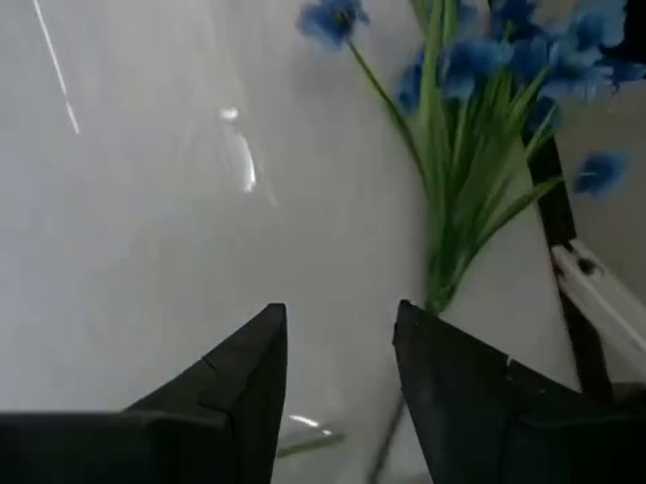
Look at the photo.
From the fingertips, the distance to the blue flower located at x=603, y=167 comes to 259 mm.
